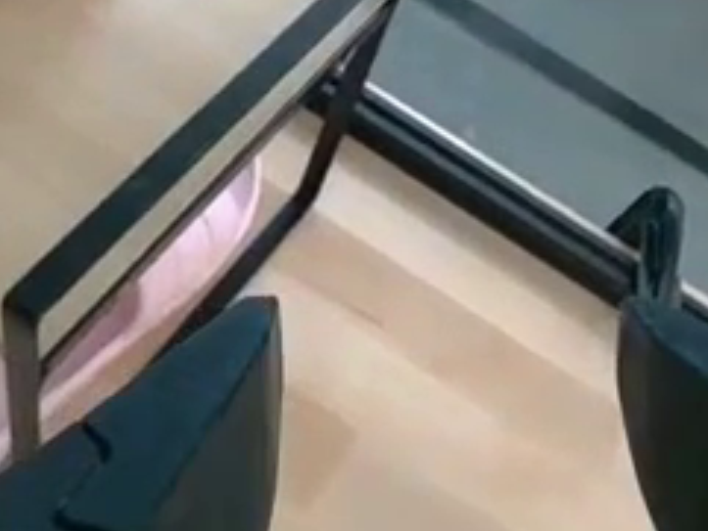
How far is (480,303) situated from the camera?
1.598ft

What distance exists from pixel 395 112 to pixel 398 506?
20.6 cm

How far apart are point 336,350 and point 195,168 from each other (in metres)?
0.20

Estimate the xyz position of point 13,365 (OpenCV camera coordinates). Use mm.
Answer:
(-88, 25, 254)

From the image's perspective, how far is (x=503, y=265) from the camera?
1.649 ft

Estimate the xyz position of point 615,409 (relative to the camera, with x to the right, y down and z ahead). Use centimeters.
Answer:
(13.1, 7.1, 48.1)

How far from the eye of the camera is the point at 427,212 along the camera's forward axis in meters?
0.51

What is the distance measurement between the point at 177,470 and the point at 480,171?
456 millimetres

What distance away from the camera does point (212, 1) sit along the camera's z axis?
0.34 meters

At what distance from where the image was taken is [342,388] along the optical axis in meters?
0.44

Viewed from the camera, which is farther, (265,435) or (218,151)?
(218,151)

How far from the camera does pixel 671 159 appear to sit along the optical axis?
1846mm

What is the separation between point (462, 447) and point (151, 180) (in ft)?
0.80

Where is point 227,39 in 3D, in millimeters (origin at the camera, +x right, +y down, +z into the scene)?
(-45, -80, 334)

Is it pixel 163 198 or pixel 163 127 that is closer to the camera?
pixel 163 198

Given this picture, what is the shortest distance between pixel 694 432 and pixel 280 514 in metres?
0.34

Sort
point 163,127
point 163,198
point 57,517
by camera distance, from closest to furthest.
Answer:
1. point 57,517
2. point 163,198
3. point 163,127

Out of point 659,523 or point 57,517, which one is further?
point 659,523

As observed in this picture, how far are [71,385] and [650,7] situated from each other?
1959 mm

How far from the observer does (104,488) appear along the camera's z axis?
0.07 meters

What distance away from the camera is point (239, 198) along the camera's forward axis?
44.6 centimetres

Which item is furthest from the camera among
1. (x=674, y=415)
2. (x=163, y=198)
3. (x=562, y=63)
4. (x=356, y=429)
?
(x=562, y=63)

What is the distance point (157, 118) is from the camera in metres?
0.31
